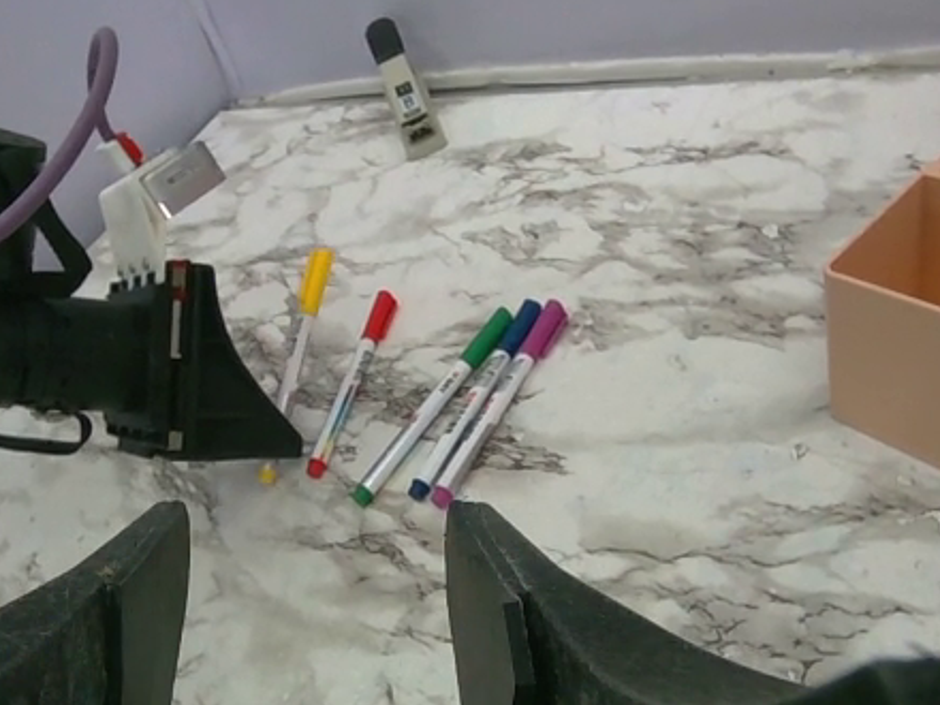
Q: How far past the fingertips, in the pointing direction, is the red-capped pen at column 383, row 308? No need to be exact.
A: 31 cm
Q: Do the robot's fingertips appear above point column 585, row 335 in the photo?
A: Nope
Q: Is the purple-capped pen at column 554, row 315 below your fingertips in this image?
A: Nope
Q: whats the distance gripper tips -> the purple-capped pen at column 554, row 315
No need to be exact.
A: 35 cm
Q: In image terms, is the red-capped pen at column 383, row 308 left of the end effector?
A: Nope
